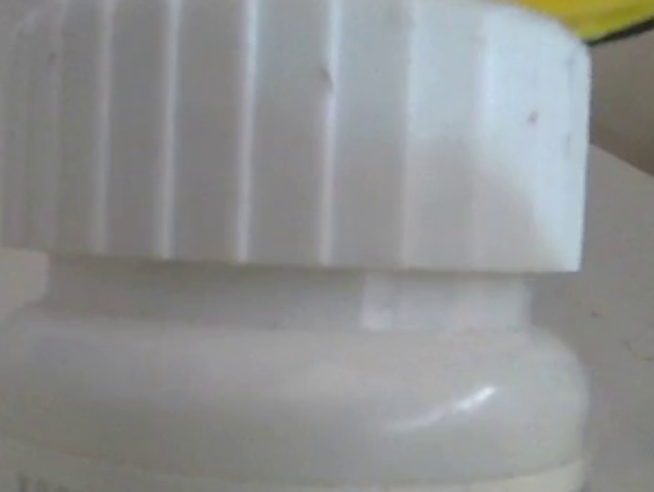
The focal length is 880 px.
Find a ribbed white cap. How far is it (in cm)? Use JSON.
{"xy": [210, 119], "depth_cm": 5.2}
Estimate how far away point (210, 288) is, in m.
0.053
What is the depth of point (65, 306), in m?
0.059
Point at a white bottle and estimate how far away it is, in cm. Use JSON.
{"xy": [279, 475], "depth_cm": 4.9}
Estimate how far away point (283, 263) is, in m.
0.051
